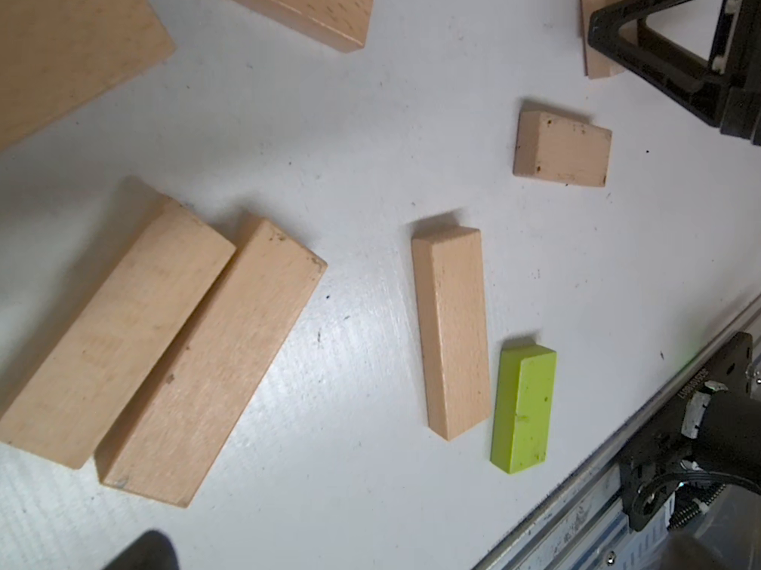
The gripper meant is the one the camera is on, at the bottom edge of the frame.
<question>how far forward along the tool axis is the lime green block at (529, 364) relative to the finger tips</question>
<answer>Estimated 5.8 in.</answer>
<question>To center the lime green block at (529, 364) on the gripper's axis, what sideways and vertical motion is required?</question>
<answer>It's 2.3 in right and 2.7 in down in the gripper's frame.</answer>
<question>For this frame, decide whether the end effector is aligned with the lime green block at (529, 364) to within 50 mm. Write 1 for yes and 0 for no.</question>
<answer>0</answer>
